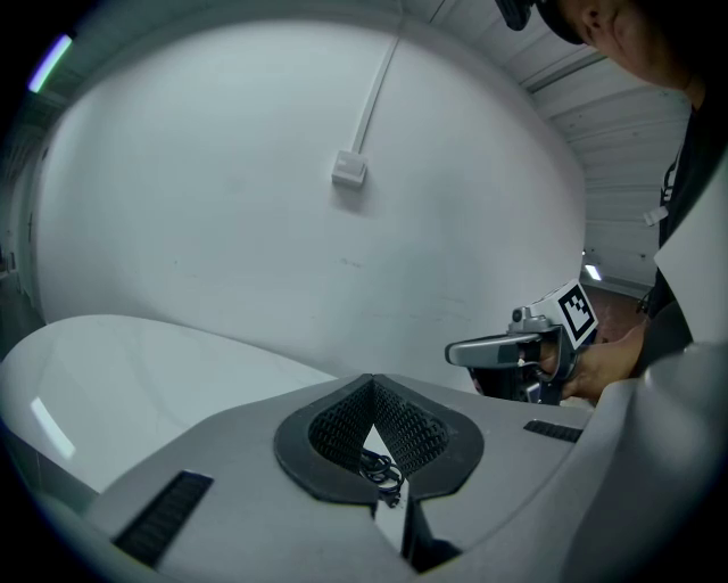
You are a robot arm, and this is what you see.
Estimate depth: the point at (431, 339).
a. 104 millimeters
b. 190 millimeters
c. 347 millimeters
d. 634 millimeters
d
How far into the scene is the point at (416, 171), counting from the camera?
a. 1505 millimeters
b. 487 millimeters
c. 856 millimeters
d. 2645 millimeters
b
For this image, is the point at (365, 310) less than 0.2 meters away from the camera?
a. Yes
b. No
b
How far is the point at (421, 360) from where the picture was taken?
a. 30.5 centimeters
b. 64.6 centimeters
b
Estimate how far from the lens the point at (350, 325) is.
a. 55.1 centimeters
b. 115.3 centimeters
a
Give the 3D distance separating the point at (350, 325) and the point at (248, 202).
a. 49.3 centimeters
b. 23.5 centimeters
a
